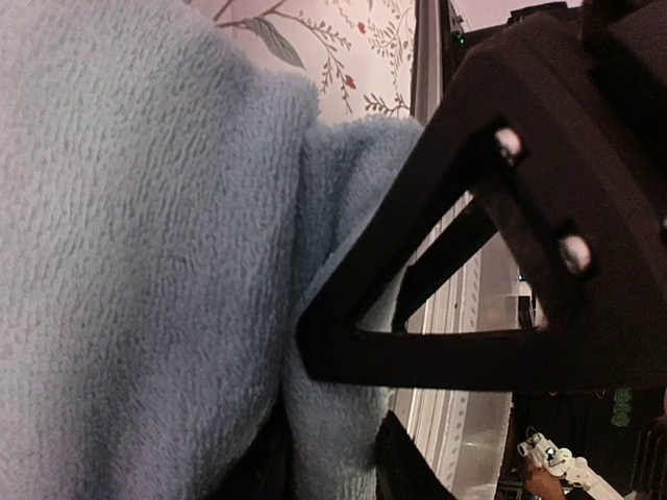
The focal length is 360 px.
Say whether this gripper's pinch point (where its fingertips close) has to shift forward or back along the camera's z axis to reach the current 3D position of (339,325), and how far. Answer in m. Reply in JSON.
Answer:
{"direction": "back", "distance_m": 0.020}

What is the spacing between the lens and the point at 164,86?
0.069m

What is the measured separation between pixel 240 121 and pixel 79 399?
0.073m

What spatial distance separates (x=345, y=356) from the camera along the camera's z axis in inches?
2.82

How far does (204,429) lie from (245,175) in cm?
5.9

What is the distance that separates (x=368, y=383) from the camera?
67 mm

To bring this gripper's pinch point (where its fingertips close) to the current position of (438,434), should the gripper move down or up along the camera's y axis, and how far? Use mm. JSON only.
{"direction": "down", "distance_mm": 78}

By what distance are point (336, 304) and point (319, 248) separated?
19 mm

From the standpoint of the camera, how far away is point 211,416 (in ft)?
0.224

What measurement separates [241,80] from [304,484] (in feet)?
0.351

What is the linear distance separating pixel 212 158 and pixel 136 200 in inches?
0.83

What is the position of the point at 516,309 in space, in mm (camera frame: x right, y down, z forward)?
(334, 116, 572)

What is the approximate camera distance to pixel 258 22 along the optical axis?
101 millimetres

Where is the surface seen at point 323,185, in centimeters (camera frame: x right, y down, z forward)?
(-0.2, -1.5, 8.8)

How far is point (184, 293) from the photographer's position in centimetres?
7.2

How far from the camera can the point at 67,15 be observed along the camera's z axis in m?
0.050

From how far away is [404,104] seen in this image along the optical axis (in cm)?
19.5

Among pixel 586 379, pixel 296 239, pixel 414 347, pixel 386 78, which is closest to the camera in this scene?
pixel 586 379

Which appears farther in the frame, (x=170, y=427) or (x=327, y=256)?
(x=327, y=256)

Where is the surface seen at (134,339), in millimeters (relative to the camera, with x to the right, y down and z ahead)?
(-40, 19, 64)

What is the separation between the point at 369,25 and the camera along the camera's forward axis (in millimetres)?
168

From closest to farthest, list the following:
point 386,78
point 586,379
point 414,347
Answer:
point 586,379, point 414,347, point 386,78

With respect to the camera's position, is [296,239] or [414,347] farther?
[296,239]

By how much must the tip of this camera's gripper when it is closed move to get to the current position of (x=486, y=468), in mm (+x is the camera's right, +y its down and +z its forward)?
(215, 256, 298)

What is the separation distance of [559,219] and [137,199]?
7.5 cm

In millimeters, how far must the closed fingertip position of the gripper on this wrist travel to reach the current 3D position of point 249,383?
33

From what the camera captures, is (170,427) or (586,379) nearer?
(586,379)
